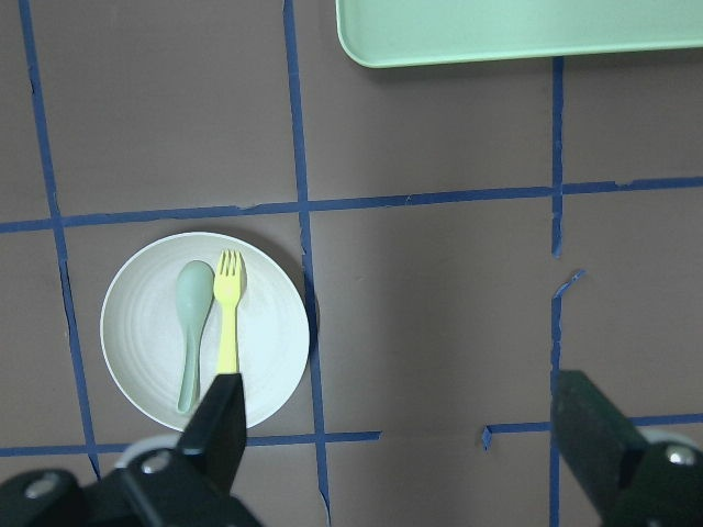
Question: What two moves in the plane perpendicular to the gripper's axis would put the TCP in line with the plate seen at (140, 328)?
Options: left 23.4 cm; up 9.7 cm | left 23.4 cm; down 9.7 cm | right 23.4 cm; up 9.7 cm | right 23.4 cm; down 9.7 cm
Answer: left 23.4 cm; down 9.7 cm

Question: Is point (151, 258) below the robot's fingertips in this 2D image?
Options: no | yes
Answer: no

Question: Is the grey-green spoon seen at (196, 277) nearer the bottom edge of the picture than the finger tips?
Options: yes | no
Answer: no

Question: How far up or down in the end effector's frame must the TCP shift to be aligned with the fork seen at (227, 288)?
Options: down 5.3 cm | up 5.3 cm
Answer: down 5.3 cm

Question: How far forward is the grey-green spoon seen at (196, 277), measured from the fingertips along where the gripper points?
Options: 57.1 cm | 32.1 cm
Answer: 32.1 cm

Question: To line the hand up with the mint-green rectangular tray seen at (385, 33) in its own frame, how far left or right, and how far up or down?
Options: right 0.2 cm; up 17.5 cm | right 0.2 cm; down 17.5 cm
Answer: right 0.2 cm; up 17.5 cm

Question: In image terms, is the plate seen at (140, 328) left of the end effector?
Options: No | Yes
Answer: Yes

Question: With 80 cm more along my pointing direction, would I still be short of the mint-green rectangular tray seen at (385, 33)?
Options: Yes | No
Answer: No

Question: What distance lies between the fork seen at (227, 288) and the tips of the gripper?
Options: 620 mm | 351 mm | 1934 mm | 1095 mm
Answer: 351 mm

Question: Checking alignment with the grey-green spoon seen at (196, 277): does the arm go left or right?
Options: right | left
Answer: left

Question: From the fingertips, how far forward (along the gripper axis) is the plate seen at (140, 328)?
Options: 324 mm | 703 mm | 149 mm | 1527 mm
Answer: 324 mm

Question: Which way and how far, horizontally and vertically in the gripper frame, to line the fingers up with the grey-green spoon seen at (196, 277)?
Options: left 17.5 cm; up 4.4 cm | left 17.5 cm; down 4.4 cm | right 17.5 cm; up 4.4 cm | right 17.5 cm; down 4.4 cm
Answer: left 17.5 cm; down 4.4 cm

